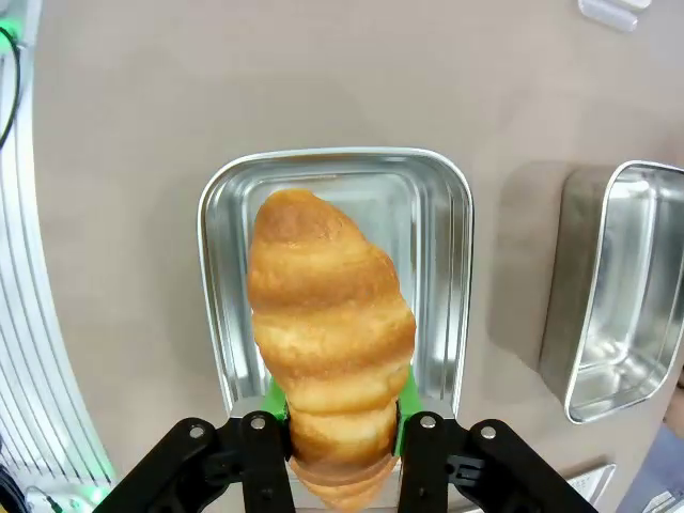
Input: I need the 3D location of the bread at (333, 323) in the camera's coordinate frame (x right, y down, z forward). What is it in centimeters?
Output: [-0.2, 1.5, 10.1]
